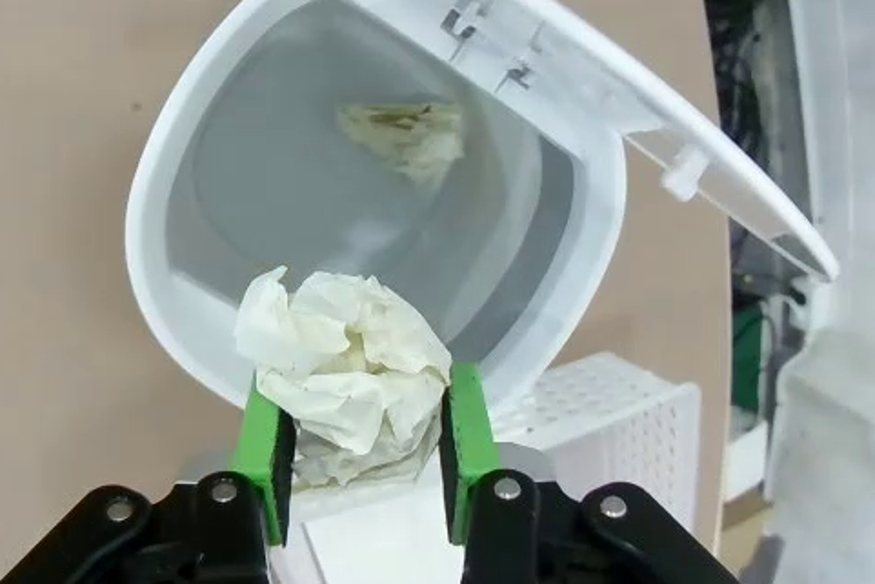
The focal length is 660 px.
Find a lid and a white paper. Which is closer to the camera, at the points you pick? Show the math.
Lid: pixel (524, 48), depth ≈ 16.5 cm
White paper: pixel (352, 361), depth ≈ 12.7 cm
Compare the depths: 12.7 < 16.5
Closer: white paper
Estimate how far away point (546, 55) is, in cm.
16.2
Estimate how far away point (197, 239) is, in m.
0.29
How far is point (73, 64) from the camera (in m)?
0.27
